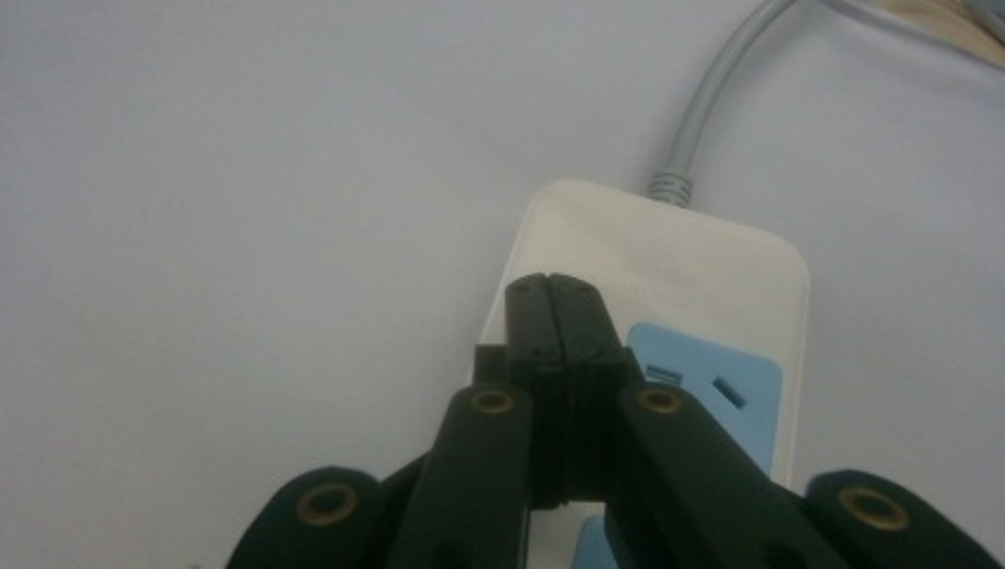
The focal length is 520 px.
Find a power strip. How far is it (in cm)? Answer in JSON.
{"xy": [700, 278], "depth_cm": 12.2}
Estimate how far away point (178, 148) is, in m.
0.168
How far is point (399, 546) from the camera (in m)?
0.048
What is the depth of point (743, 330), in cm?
11.7
